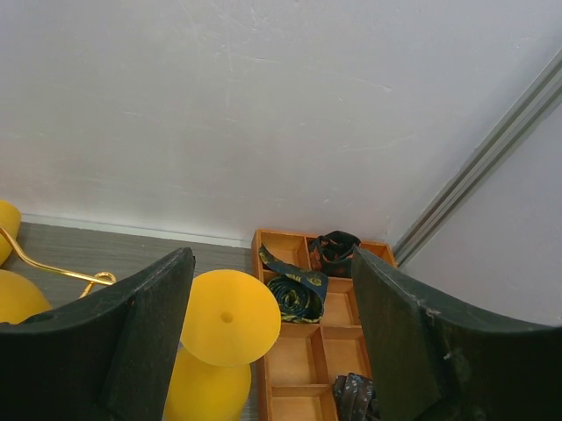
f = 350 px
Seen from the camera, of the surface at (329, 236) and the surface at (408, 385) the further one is the surface at (329, 236).
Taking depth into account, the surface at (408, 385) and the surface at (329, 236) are 51.5 centimeters apart.
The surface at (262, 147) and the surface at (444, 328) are 45.2 centimeters apart.
